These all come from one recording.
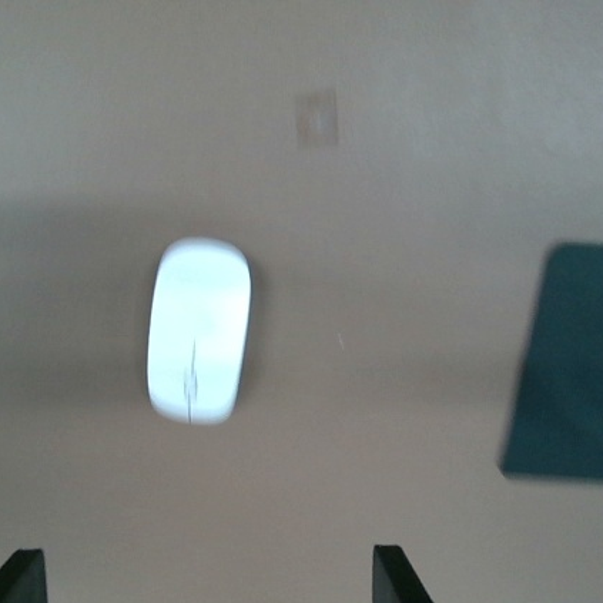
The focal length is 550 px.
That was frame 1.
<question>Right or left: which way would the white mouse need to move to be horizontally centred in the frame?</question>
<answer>right</answer>
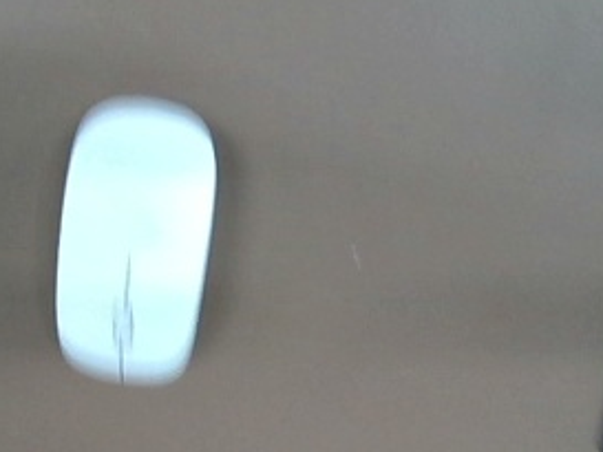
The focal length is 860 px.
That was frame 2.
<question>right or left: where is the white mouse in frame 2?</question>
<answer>left</answer>
